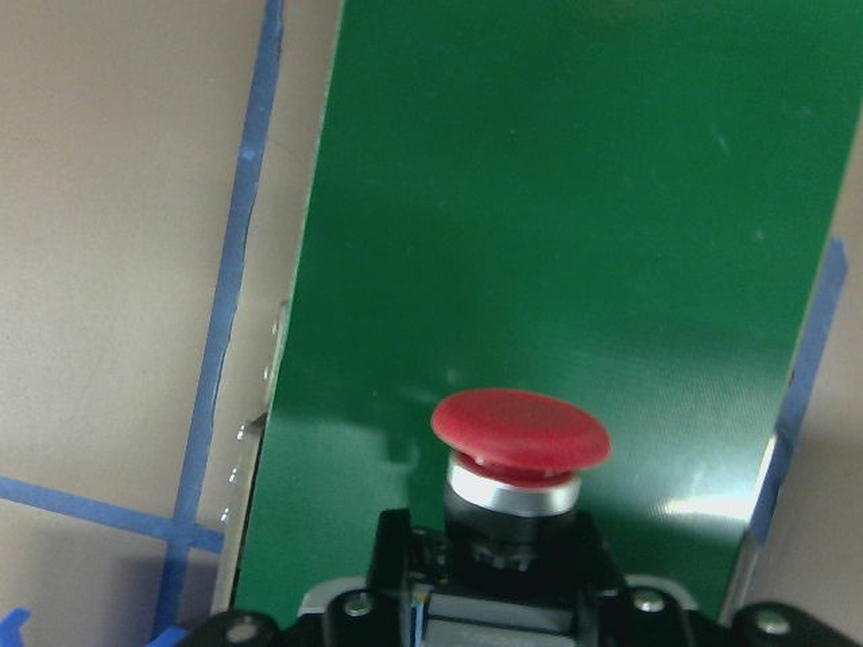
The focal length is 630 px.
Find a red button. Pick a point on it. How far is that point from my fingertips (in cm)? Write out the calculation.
Where the fingertips would meet: pixel (483, 550), depth ≈ 16.0 cm
Red button: pixel (529, 438), depth ≈ 13.4 cm
Forward = object depth − fingertip depth = 13.4 − 16.0 = -2.6 cm
Right of the fingertips ≈ 0.8 cm
Down from the fingertips ≈ -3.3 cm
Total distance = √(forward² + right² + down²) = √((-2.6)² + 0.8² + (-3.3)²) = 4.3 cm
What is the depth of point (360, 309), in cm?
18.8
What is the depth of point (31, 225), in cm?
26.2
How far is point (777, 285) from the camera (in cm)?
17.8
